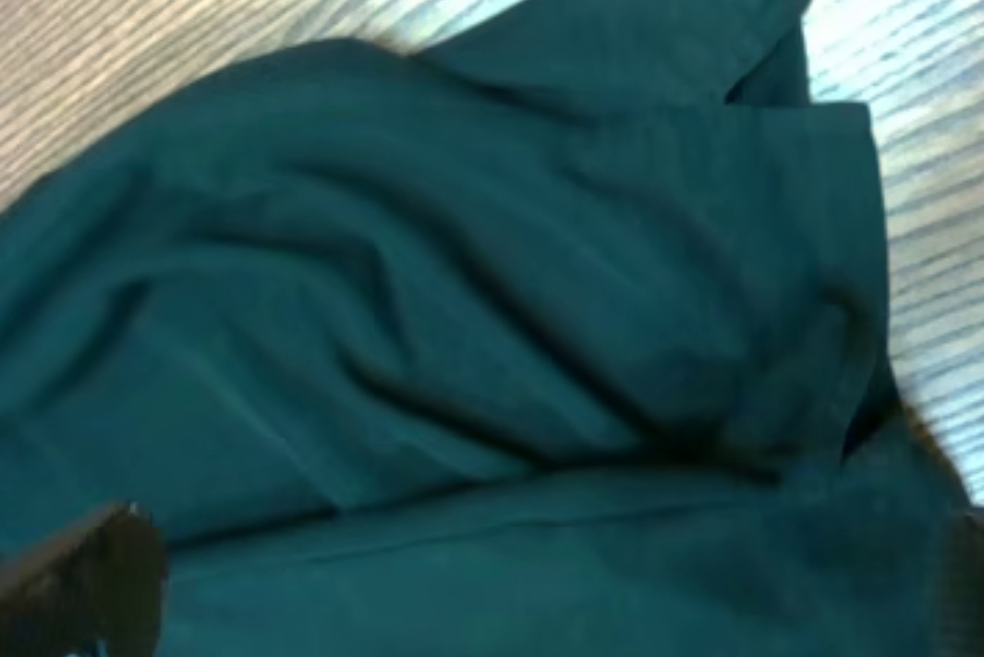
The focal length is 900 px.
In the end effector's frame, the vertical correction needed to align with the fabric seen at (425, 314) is 8 centimetres down.
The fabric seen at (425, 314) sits 30 centimetres from the camera.
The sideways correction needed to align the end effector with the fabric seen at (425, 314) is 4 centimetres to the left.
